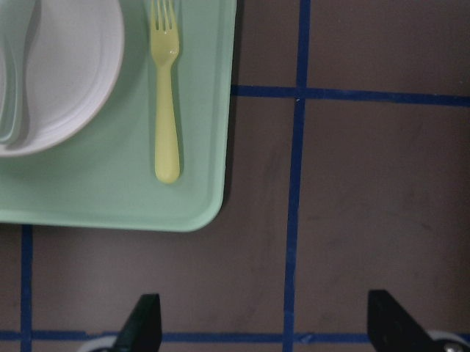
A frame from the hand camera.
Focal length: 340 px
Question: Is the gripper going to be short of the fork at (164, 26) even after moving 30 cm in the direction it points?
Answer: No.

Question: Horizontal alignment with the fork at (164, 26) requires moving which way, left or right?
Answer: Left.

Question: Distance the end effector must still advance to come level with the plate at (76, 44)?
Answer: Still 16.7 cm.

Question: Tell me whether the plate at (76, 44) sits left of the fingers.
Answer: Yes.

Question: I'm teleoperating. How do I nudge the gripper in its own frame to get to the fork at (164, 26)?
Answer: The TCP reaches the fork at (164, 26) after a tool-frame translation of 8.2 cm to the left, 18.2 cm up and 17.9 cm forward.

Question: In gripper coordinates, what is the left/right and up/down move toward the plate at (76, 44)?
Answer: Shift 16.1 cm to the left and 16.3 cm up.

